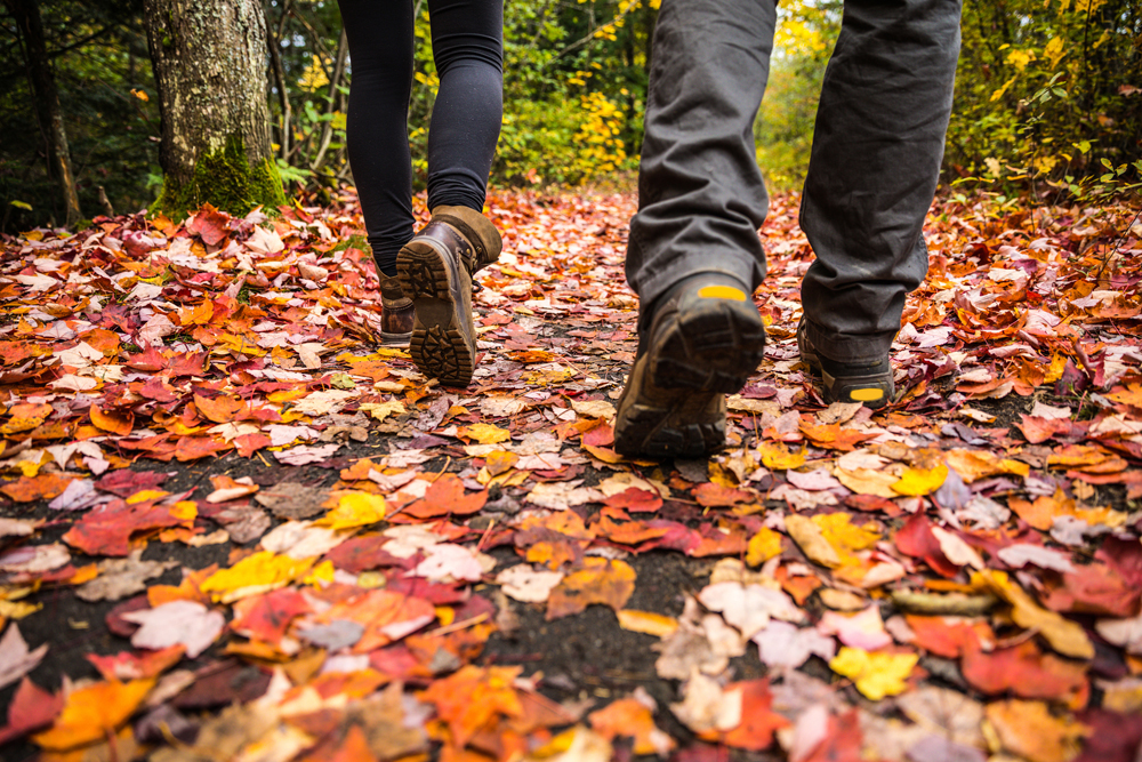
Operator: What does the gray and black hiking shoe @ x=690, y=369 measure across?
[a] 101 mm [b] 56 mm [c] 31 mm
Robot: [a]
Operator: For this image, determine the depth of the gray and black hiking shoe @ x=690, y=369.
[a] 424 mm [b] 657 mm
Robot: [b]
